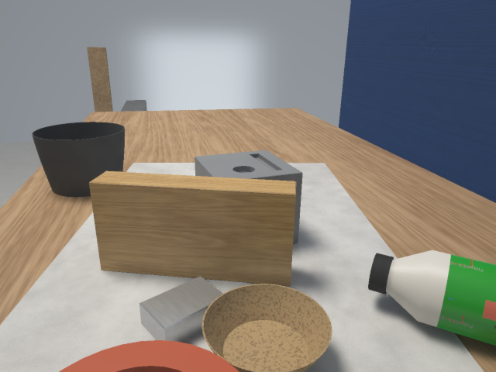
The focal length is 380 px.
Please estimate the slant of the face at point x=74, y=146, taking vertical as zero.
approx. 5°

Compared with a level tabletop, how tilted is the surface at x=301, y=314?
approx. 60°

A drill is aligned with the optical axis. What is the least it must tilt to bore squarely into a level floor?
approx. 70°

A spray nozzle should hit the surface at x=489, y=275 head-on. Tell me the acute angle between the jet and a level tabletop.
approx. 72°

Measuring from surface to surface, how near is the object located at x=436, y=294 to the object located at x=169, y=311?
approx. 10.9 centimeters

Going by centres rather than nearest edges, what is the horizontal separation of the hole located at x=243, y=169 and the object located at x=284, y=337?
approx. 16.6 centimeters

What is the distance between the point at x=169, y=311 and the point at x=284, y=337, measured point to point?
approx. 8.3 centimeters

